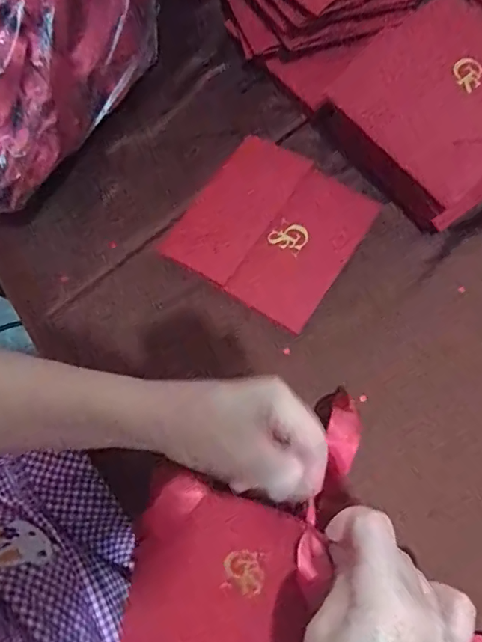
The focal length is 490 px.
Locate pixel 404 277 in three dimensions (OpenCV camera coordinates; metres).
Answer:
(0.137, -0.036, 0.406)

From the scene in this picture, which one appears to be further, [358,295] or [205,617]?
[358,295]

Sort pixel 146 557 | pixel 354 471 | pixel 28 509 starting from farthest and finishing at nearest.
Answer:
1. pixel 28 509
2. pixel 354 471
3. pixel 146 557

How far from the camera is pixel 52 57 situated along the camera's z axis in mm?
345

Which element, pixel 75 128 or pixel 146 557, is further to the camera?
pixel 75 128

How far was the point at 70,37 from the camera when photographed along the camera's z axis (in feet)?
1.144

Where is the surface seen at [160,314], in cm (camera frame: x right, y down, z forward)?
(-6.6, -0.5, 40.0)

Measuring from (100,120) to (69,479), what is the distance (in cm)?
31.3

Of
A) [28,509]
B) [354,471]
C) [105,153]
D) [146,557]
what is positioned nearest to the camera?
[146,557]

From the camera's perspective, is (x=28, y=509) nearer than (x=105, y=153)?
Yes

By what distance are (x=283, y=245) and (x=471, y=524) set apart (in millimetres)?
254

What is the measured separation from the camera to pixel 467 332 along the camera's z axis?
0.389 m

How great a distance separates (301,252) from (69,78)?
0.739ft

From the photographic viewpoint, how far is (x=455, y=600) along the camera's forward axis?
0.855 feet

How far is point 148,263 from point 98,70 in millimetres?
159

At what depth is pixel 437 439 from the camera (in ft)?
1.203

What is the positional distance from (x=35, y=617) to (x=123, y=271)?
0.258m

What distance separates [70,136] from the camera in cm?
40.7

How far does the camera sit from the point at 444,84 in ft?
1.264

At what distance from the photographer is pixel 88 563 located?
39.2cm

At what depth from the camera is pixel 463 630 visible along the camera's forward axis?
0.824ft

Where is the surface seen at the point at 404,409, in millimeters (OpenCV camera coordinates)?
(125, 68, 372)

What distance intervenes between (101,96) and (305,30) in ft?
0.599
